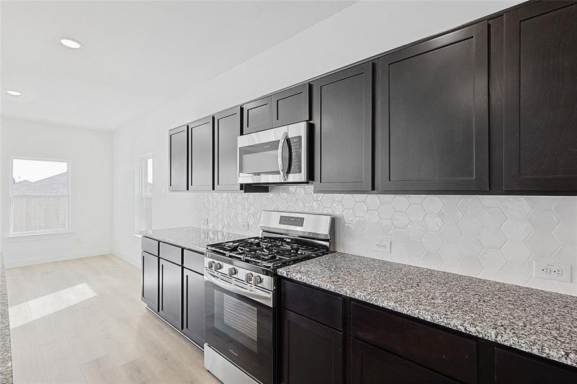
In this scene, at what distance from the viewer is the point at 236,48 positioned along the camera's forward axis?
9.82ft

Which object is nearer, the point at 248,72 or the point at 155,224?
the point at 248,72

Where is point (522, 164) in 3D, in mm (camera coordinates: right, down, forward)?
(1001, -119, 1291)

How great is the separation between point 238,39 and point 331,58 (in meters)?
0.94

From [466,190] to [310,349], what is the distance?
3.93 feet

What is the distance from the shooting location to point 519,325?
1.13m

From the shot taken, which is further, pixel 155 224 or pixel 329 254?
pixel 155 224

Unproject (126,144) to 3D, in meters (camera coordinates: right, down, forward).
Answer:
(-3.33, -0.98, 6.21)

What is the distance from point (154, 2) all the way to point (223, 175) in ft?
4.91

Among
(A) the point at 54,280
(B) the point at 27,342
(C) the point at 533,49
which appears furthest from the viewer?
(A) the point at 54,280

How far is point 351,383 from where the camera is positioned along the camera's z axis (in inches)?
60.8

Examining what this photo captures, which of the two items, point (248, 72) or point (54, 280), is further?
point (54, 280)

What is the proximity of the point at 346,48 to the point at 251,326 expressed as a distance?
7.12 feet

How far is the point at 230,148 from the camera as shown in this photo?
290 centimetres

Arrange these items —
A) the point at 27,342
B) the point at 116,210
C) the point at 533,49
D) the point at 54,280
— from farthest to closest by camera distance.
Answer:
the point at 116,210 > the point at 54,280 > the point at 27,342 > the point at 533,49

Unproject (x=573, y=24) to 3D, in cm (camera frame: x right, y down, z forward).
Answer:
(111, -65, 118)

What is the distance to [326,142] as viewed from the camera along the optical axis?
2.10 metres

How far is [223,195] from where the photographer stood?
366 cm

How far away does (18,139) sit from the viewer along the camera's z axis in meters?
5.68

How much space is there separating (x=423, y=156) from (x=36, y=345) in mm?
3739

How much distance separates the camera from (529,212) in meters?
1.55

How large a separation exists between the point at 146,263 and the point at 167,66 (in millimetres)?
2269

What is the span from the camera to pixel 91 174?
6.61 metres
